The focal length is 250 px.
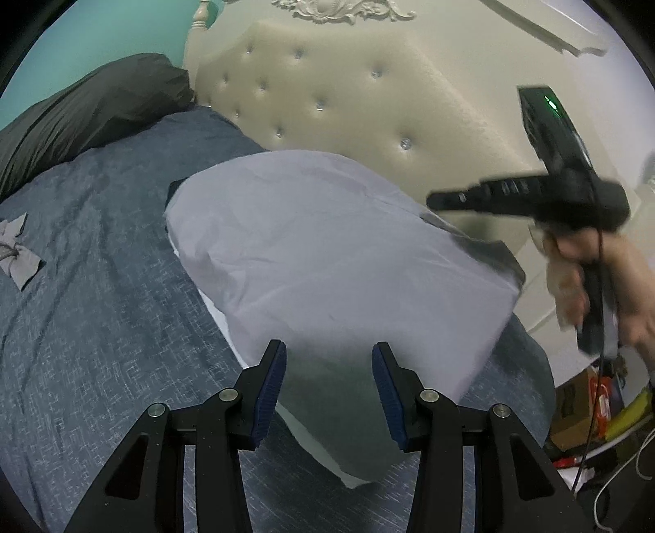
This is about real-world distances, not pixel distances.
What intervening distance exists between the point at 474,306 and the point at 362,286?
92mm

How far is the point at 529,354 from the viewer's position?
0.941 ft

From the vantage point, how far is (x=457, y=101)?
0.847 ft

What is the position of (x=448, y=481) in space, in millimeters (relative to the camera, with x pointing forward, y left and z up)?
(41, -27, -46)

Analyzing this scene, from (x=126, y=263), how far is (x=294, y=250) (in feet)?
0.84

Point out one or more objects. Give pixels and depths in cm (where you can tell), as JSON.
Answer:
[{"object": "headboard", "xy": [367, 102], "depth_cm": 33.8}, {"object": "blue bedspread", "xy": [102, 328]}, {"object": "pale lilac garment", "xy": [328, 254], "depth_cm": 17.9}]

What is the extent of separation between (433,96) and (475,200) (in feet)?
0.78

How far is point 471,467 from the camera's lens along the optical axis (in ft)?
0.59

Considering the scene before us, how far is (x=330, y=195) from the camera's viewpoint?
0.741 feet

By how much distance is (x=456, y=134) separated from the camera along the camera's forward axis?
28.5 centimetres

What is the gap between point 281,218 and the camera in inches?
7.66

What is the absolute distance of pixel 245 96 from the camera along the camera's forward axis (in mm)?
481

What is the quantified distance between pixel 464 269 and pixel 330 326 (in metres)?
0.13

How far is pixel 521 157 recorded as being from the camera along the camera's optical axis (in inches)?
9.61

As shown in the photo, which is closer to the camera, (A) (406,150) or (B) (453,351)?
(B) (453,351)

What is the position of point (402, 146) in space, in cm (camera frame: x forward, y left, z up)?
(34.5, -11.2, 21.3)

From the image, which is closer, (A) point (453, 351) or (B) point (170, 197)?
(A) point (453, 351)

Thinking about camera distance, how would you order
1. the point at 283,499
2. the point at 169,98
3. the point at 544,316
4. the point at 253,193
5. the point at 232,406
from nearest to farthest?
the point at 232,406
the point at 283,499
the point at 253,193
the point at 544,316
the point at 169,98
